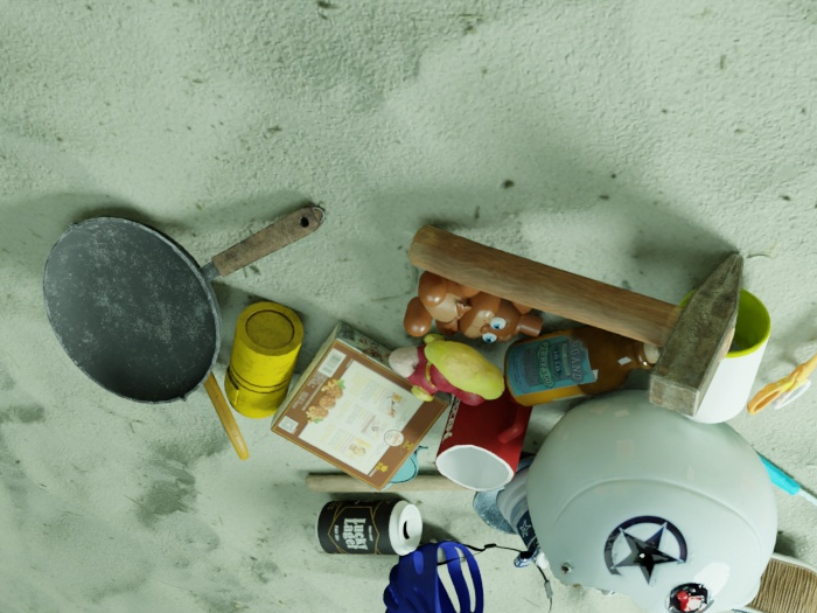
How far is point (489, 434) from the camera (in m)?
1.096
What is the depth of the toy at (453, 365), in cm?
107.6
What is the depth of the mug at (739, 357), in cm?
97.8
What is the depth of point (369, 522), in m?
1.374
